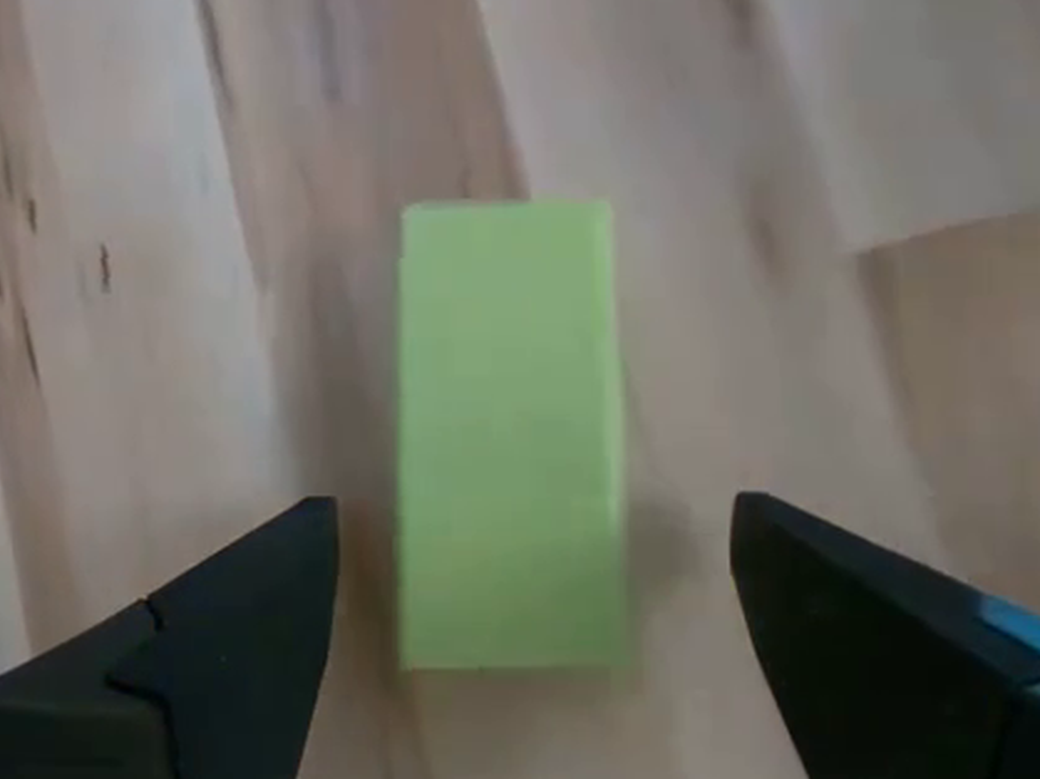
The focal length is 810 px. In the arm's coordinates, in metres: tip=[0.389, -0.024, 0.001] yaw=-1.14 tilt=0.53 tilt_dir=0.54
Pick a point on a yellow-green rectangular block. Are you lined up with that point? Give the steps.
Yellow-green rectangular block: at (510, 437)
Spot straight below the gripper: (544, 526)
Gap right in the image ≈ -0.004 m
Gap up in the image ≈ 0.012 m
Image right, in the arm's axes = (cos(yaw), sin(yaw)) = (cos(-1.14), sin(-1.14)) = (0.418, -0.909)
Image up, in the arm's axes = (-sin(yaw), cos(yaw)) = (0.909, 0.418)
Move = gap right · image right + gap up · image up = -0.004 · (0.418, -0.909) + 0.012 · (0.909, 0.418) = (0.009, 0.009) m
Target = tip + move = (0.389, -0.024) + (0.009, 0.009) = (0.398, -0.015) m
Length of the move = √(0.009² + 0.009²) = 0.013 m
Lined up (within 0.02 m)? 0.013 < 0.02, so yes
